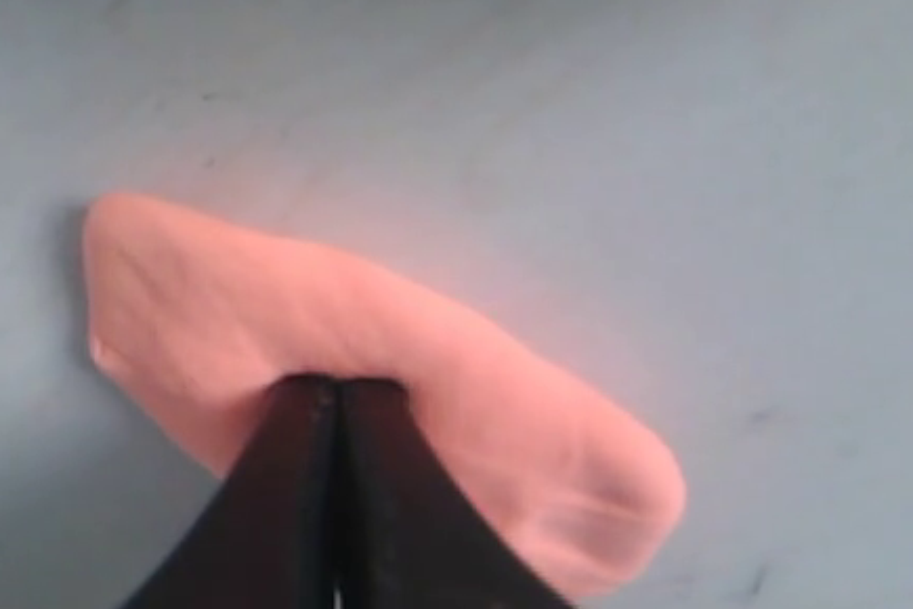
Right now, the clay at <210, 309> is 1in from the gripper tips.
